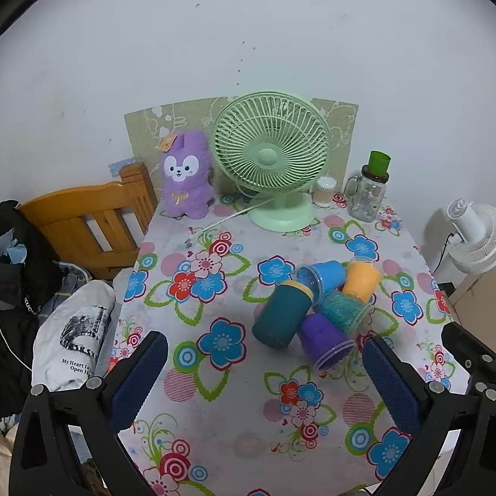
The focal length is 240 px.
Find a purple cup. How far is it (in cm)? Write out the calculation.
Location: (325, 343)
Edges: (307, 355), (336, 326)
Size in pixels = sqrt((336 - 307)^2 + (355 - 326)^2) = 41 px
True size: about 6.1 cm
Depth = focal length * true size / size in pixels = 240 * 6.1 / 41 = 35.7 cm
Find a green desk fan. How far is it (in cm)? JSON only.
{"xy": [270, 140], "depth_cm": 34.5}
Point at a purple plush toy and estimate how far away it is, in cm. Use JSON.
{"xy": [187, 192], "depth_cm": 53.3}
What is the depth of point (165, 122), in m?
0.474
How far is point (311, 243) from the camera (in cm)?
53.2
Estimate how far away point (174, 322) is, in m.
0.405
